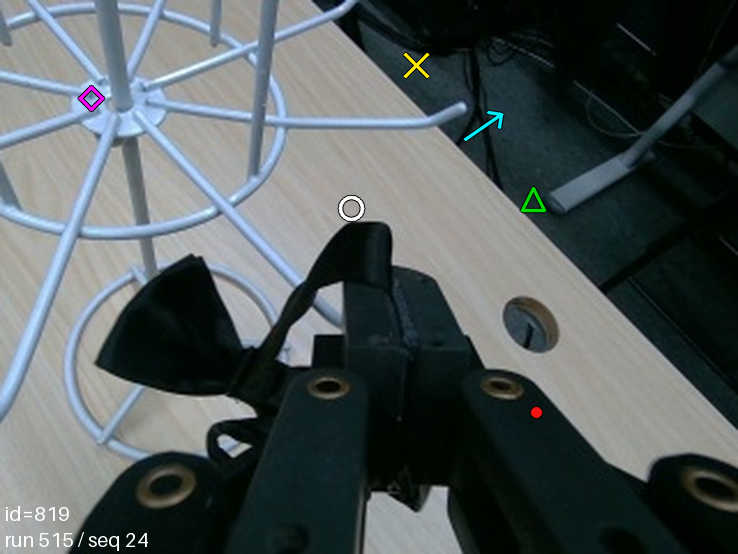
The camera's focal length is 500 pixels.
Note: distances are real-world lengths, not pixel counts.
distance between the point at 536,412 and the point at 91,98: 0.15 metres
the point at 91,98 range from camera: 0.15 metres
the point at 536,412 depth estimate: 0.07 metres
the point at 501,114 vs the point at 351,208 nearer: the point at 351,208
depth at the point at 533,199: 1.41 metres
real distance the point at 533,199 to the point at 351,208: 1.11 metres
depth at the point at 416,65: 1.59 metres
